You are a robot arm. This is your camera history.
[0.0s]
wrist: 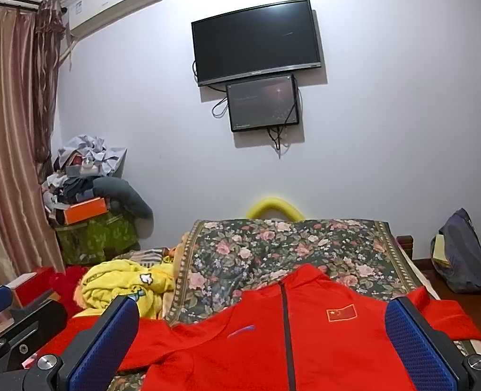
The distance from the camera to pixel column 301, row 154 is 1.63 metres.
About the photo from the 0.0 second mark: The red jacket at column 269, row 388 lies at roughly 0.35 metres from the camera.
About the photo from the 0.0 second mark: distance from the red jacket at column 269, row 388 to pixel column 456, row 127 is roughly 1.71 metres
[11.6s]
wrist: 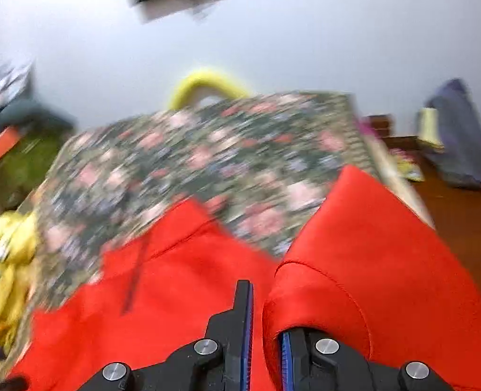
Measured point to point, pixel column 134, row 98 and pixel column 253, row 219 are 1.26 metres apart.
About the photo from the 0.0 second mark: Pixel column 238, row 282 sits 0.83 metres from the camera.
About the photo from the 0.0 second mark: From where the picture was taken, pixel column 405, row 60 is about 1.34 metres away.
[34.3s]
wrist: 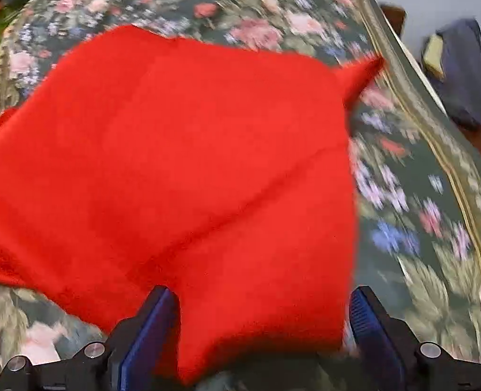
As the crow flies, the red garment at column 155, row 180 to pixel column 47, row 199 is 0.06 metres.
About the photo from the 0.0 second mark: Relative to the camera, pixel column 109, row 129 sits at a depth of 1.96 metres.
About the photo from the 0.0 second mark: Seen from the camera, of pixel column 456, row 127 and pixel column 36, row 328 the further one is pixel column 456, row 127.
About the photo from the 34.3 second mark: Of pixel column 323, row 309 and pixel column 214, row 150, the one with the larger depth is pixel column 214, row 150.
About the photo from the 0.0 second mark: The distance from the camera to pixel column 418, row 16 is 1.24 metres.
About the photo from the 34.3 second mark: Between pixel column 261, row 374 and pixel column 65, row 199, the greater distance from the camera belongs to pixel column 65, row 199.
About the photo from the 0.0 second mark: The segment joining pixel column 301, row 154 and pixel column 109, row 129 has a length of 1.39 metres.
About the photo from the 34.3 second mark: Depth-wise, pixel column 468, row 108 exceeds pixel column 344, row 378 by 0.78 metres.
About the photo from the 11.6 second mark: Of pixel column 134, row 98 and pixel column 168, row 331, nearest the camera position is pixel column 168, row 331.
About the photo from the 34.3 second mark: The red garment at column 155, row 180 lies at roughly 0.13 metres from the camera.
